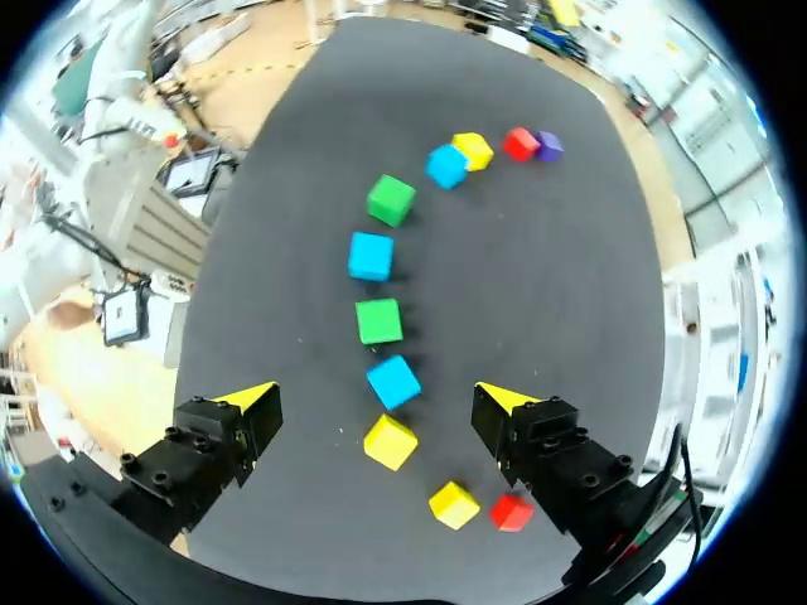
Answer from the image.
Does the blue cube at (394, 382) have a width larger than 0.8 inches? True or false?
true
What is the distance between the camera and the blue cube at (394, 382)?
7.3 inches
